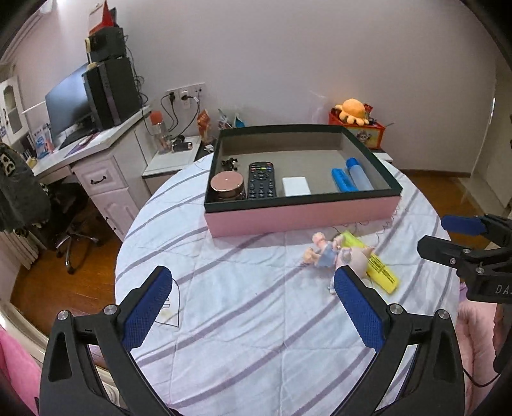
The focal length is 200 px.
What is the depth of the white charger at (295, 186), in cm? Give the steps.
True size ≈ 3.8 cm
Opposite edges: (283, 187), (308, 185)
Size in the image = √((308 − 283)² + (187 − 185)²) = 25 px
Distance = focal length × true size ÷ size in the image = 200 × 3.8 ÷ 25 = 30.4 cm
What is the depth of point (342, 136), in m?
0.39
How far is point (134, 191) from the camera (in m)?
0.86
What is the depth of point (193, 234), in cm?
26.6
